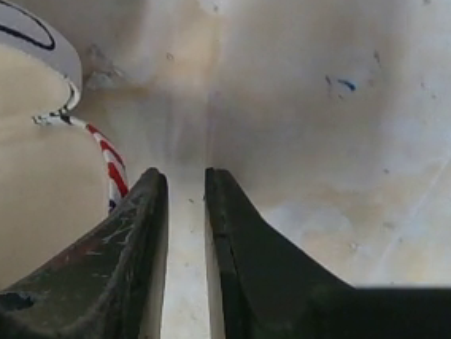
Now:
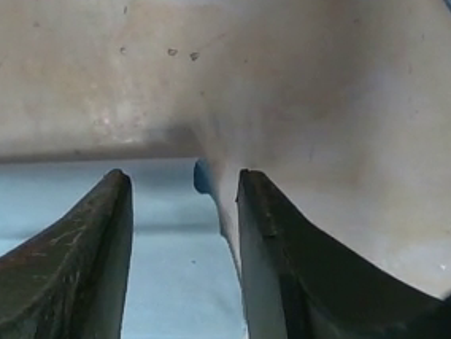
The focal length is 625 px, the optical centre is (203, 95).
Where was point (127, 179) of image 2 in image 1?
on the gripper
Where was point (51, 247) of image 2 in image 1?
on the gripper
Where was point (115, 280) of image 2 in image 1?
on the gripper
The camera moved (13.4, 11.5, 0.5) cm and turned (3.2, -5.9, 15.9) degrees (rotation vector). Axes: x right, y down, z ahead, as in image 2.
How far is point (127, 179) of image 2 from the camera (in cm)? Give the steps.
In image 1: it moves with the camera, so can't triangulate
Estimated depth ~ 14.0 cm
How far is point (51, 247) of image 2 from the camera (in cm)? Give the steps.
In image 1: it moves with the camera, so can't triangulate
Estimated depth ~ 9.5 cm
